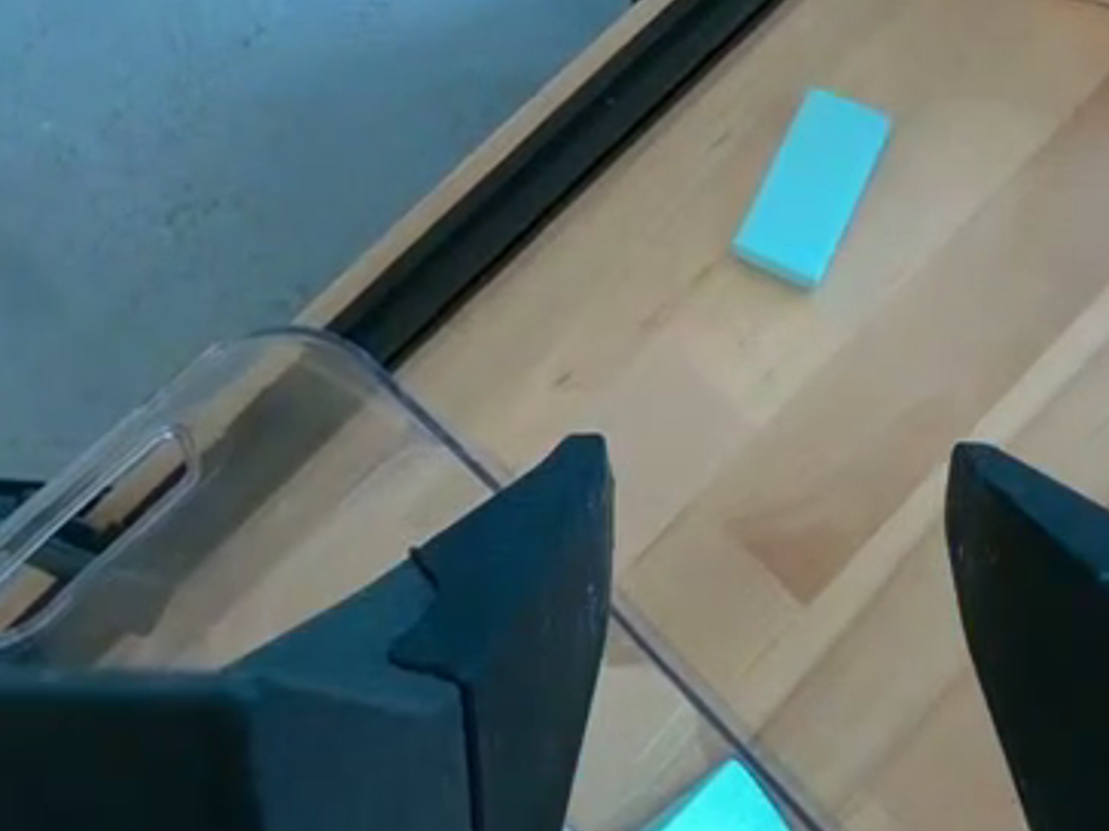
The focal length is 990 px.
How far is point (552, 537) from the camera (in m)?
0.079
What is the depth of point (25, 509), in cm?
22.0
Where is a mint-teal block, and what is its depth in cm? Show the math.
Location: (811, 187)
Edges: (770, 272), (855, 103)
Size in pixels = √((855 − 770)² + (272 − 103)²) = 189 px
True size ≈ 6.4 cm
Distance = focal length × true size ÷ size in pixels = 990 × 6.4 ÷ 189 = 33.5 cm
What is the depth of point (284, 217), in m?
1.177
